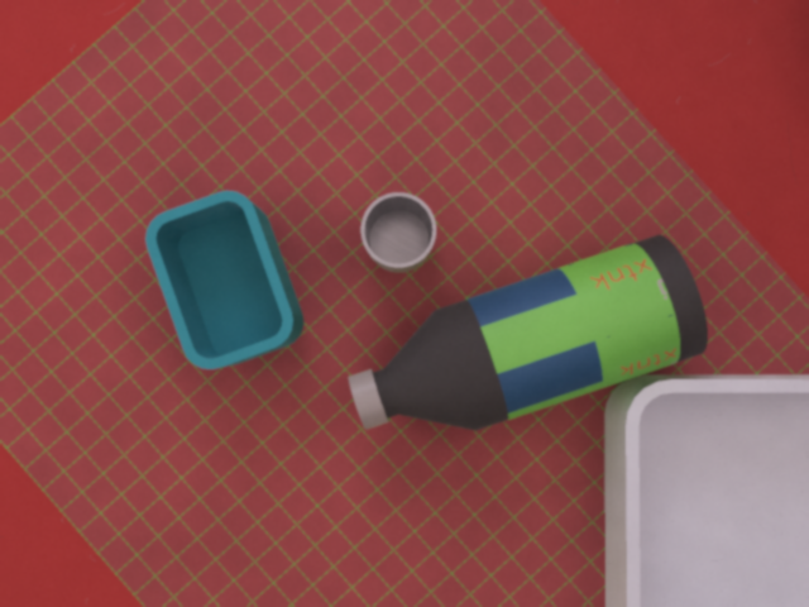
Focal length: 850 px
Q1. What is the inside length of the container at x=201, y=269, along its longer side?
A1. about 0.076 m

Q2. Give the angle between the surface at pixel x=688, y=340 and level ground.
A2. about 42°

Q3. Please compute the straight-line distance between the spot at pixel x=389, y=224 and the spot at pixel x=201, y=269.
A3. about 0.111 m

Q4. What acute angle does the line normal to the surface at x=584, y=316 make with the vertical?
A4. about 11°

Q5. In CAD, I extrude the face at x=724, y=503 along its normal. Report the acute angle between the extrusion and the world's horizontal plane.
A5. about 90°

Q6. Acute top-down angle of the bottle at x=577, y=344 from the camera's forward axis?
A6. about 72°

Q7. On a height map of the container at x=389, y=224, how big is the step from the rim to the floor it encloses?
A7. about 0.048 m

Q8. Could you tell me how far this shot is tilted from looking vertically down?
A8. about 2°

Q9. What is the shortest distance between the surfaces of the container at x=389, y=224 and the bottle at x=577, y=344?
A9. about 0.026 m

